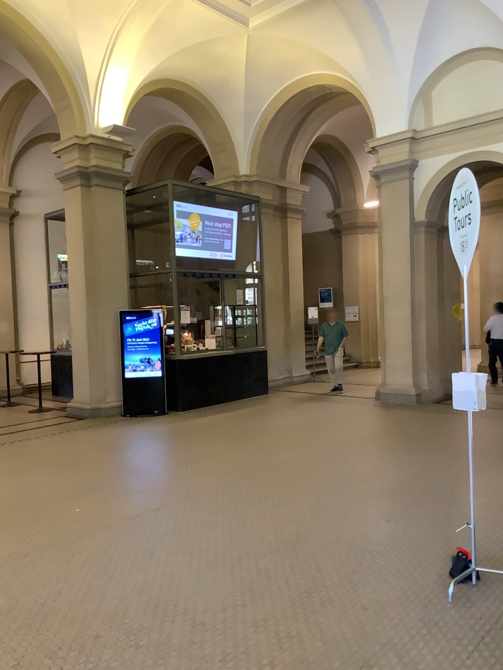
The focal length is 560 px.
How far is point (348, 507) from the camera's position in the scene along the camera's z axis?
4.61m

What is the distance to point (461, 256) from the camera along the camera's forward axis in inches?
133

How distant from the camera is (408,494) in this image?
4.81 m

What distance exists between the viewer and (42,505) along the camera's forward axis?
485 cm

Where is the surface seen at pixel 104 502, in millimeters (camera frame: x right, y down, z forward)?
(-1285, 1545, 4918)

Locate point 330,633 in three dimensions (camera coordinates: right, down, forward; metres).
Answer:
(0.41, 1.57, 2.87)

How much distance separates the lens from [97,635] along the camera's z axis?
2.90 meters

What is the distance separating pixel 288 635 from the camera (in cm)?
286

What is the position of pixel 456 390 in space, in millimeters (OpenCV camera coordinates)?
(1204, 365, 3264)

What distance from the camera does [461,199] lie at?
321 cm

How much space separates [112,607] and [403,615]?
162 centimetres

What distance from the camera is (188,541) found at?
404cm

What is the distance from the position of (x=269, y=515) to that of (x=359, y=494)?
0.89 metres

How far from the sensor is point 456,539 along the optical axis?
12.7ft
